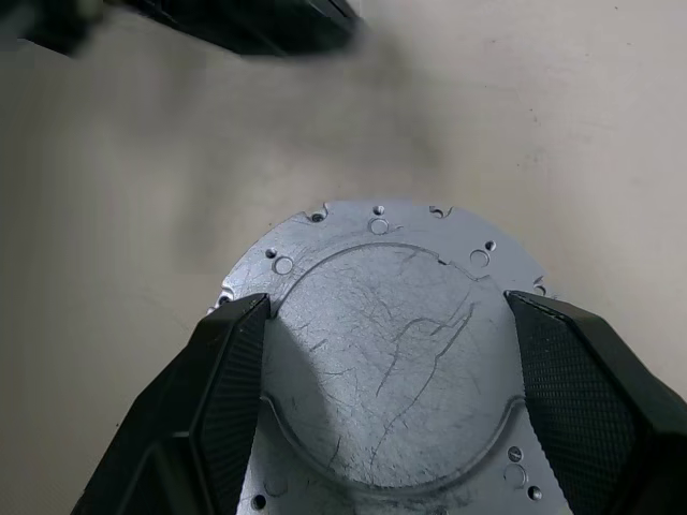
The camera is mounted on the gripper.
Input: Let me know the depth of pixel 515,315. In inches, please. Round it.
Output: approximately 4 in
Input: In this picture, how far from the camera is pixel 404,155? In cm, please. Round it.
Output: approximately 16 cm
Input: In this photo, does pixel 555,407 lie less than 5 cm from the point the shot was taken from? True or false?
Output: false
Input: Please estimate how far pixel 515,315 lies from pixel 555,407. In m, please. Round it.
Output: approximately 0.02 m
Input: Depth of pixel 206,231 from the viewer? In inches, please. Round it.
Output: approximately 6 in
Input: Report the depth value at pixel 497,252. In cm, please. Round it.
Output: approximately 11 cm
